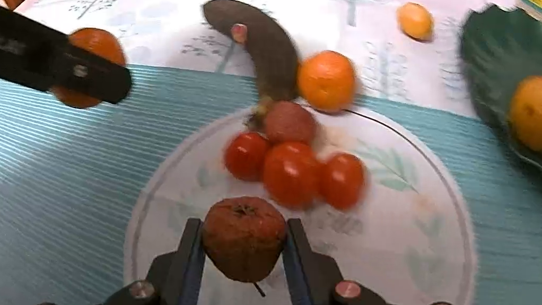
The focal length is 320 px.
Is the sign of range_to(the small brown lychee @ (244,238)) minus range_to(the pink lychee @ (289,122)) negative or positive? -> Negative.
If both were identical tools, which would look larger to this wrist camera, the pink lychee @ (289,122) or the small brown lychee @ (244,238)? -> The small brown lychee.
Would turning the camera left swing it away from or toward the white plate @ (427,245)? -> Away from.
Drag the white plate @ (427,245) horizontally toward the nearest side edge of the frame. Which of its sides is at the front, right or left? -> Right.
